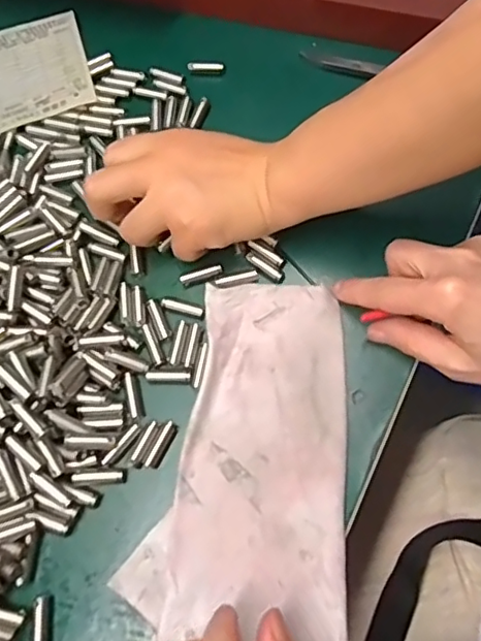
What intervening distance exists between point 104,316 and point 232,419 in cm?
9.5

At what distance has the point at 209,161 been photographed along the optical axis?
32.5 centimetres

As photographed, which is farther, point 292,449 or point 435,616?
point 435,616

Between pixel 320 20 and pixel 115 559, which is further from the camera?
pixel 320 20

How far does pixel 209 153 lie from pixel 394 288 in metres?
0.13

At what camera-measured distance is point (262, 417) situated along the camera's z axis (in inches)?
13.21

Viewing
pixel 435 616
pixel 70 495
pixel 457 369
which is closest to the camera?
pixel 457 369

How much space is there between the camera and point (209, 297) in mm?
355

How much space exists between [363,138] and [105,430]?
205mm

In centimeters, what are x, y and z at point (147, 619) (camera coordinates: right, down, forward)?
(-4.3, 13.9, 32.0)

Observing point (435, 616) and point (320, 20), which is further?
point (435, 616)

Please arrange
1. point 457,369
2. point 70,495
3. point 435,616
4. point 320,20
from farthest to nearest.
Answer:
point 435,616
point 320,20
point 70,495
point 457,369

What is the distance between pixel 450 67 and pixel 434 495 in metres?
0.34

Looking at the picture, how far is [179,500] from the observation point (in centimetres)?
33.1

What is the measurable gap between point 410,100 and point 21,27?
32.0cm

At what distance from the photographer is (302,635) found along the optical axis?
1.005 feet

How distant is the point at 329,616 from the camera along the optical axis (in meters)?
0.30

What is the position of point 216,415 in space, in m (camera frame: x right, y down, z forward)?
(-0.012, 0.048, 0.340)

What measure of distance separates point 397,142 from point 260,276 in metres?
0.13

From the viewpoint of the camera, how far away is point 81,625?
1.070 feet

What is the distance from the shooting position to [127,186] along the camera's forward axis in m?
0.33

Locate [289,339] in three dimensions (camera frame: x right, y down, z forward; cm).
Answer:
(2.9, 0.8, 34.4)

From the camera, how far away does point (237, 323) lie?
0.35 metres
